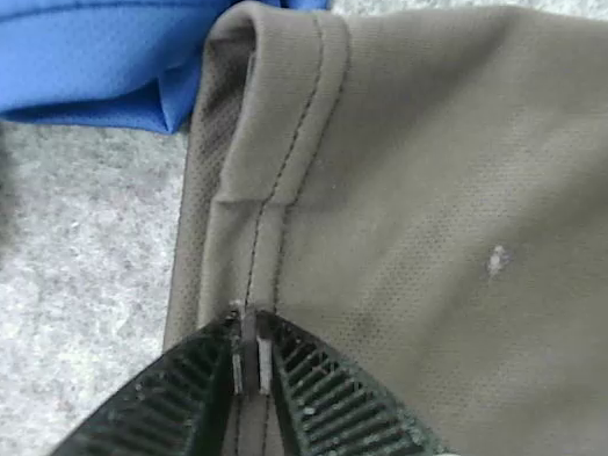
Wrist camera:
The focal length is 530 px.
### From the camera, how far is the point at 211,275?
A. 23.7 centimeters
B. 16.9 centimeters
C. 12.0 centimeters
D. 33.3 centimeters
C.

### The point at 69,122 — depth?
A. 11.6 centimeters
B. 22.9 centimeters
A.

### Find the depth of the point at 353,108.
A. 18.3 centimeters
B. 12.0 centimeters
B.

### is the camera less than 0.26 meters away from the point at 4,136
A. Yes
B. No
A.

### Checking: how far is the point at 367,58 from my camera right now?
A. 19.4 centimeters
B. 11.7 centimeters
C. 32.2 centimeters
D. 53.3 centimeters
B.

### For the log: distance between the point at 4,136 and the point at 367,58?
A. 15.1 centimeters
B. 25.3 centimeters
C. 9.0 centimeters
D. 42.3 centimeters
C.

